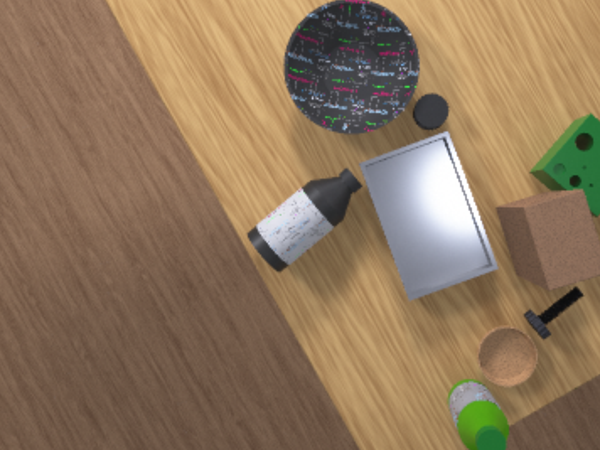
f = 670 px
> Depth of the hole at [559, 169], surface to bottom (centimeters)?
0.4
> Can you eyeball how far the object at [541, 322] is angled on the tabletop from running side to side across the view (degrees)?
38
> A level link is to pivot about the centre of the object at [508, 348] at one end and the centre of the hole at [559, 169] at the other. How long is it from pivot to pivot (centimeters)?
23.1
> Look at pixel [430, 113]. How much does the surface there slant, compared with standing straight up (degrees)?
90
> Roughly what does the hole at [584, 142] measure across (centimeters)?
2.2
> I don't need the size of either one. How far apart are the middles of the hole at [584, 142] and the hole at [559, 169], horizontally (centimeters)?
4.3
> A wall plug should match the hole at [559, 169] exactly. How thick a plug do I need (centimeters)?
1.4
